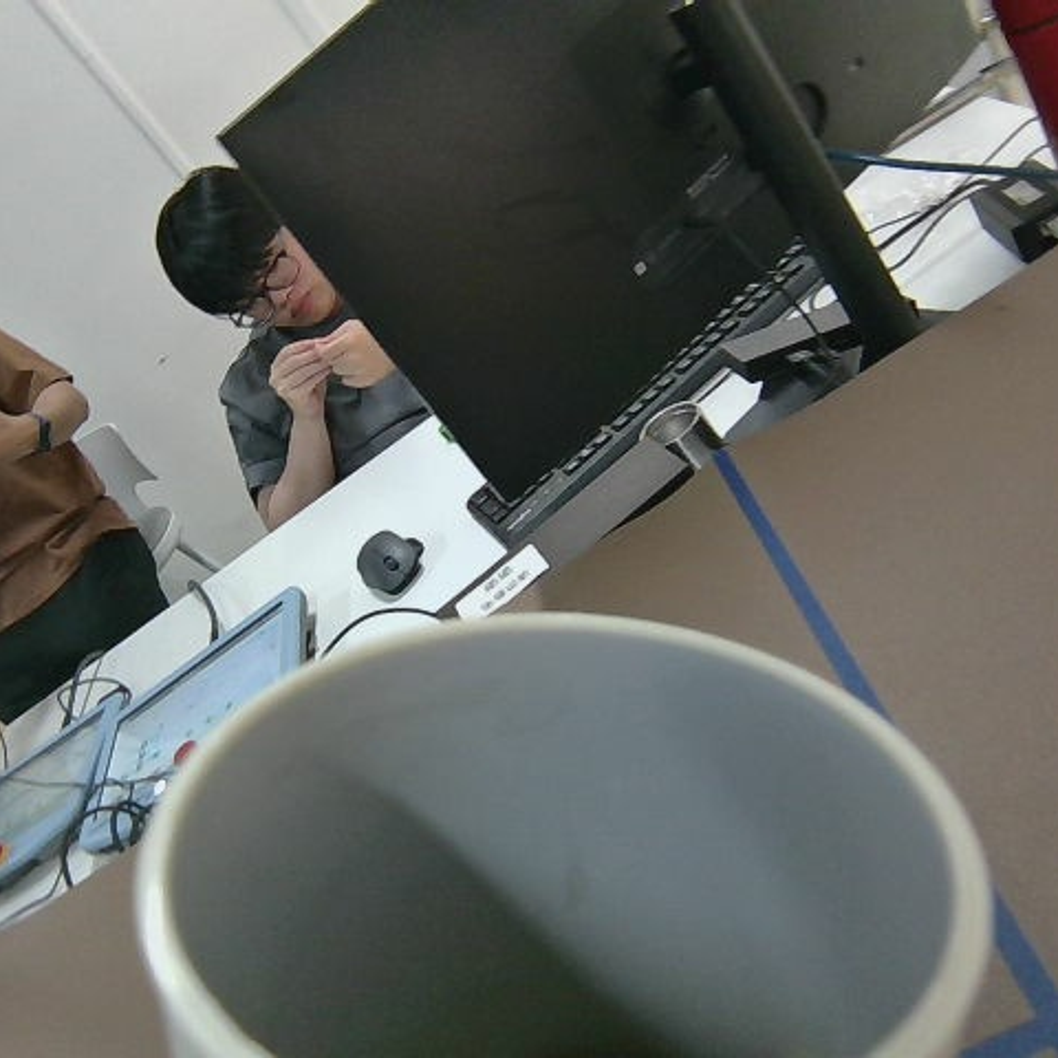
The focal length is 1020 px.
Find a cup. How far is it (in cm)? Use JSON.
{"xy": [525, 836], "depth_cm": 15.3}
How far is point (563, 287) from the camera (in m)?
0.701
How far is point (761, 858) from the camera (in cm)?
13.4
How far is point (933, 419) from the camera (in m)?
0.562
